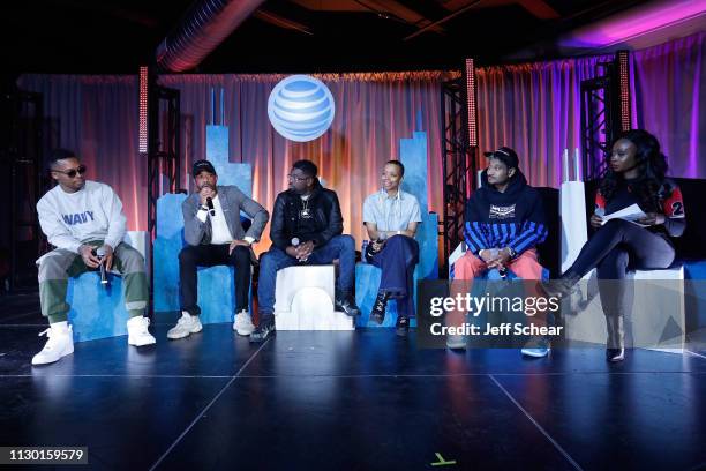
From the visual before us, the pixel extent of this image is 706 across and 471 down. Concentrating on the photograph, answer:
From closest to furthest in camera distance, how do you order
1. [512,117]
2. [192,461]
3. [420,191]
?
[192,461] → [420,191] → [512,117]

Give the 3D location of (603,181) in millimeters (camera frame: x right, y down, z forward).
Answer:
(1389, -297, 2725)

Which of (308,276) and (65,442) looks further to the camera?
(308,276)

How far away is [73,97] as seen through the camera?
701 centimetres

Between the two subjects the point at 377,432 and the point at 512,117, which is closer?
the point at 377,432

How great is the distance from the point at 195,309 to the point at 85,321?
0.63 meters

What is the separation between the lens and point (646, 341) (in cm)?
260

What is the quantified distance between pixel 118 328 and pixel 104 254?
567 millimetres

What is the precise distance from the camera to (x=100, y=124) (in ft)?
23.2

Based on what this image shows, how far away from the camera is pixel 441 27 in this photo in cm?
656

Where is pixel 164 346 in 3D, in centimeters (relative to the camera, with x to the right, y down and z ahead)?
(-104, 62, 272)

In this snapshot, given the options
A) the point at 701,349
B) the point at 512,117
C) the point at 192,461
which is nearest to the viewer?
the point at 192,461

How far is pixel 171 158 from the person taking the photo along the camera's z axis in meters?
6.29

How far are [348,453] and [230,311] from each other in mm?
2505

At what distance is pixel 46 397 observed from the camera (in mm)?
1815

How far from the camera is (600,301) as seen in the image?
2668 mm

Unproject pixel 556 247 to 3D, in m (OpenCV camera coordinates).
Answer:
(1.29, 0.08, 3.12)

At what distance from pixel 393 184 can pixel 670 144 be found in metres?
4.23

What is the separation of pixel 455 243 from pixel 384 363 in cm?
415

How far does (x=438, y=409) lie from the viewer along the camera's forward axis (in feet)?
5.34

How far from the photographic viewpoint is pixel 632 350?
256 cm

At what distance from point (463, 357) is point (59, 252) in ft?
7.44

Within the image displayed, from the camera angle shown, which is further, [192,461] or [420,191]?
[420,191]
